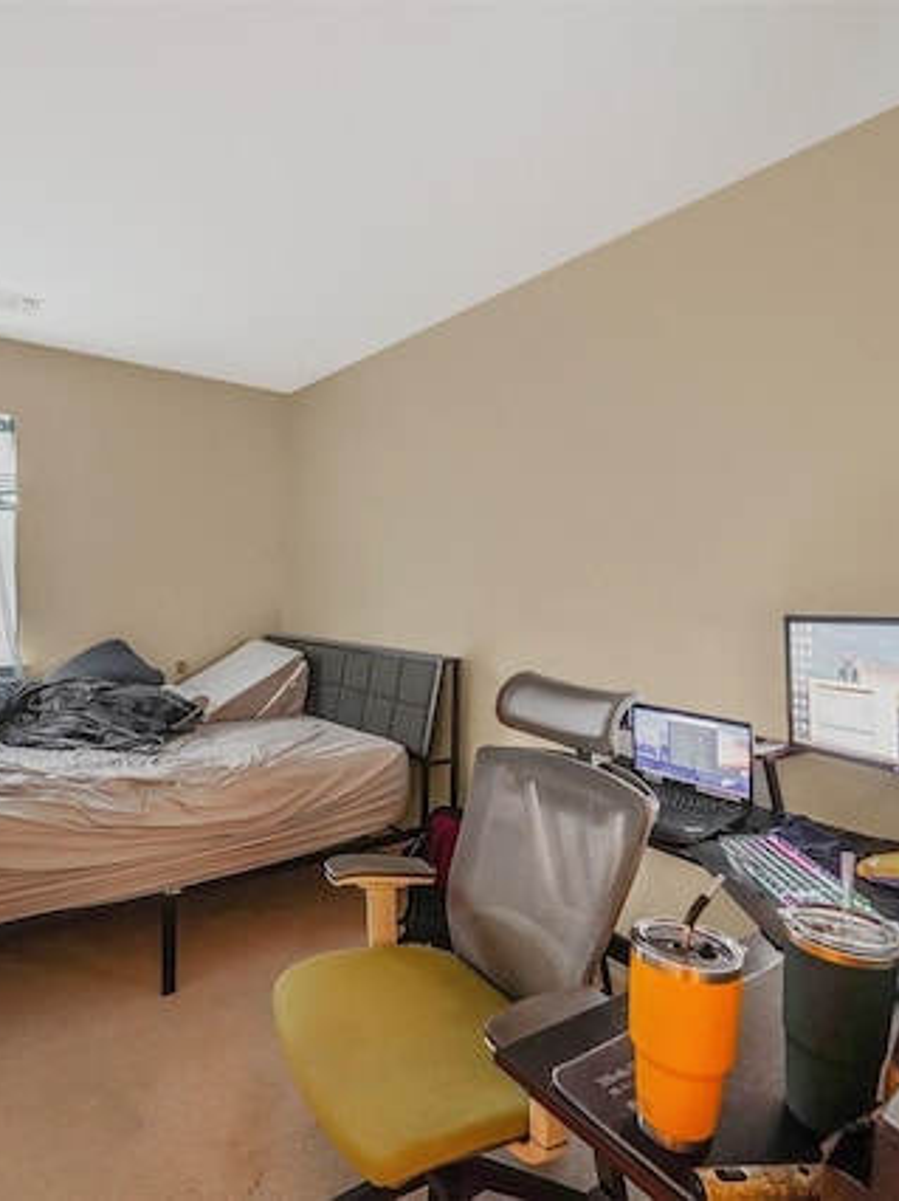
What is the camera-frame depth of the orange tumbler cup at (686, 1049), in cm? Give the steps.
Opposite edges: (691, 924), (673, 1151)
Real span across the view ≈ 23.9 cm
Apparent span = √((691 - 673)² + (1151 - 924)²) = 228 px
Focal length ≈ 680 px
Depth = focal length × real span / apparent span = 680 × 23.9 / 228 = 71.3 cm
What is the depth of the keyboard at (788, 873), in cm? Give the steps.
Opposite edges: (718, 841), (877, 915)
Real span across the view ≈ 38.9 cm
Apparent span = √((877 - 718)² + (915 - 841)²) = 175 px
Depth = focal length × real span / apparent span = 680 × 38.9 / 175 = 151.2 cm
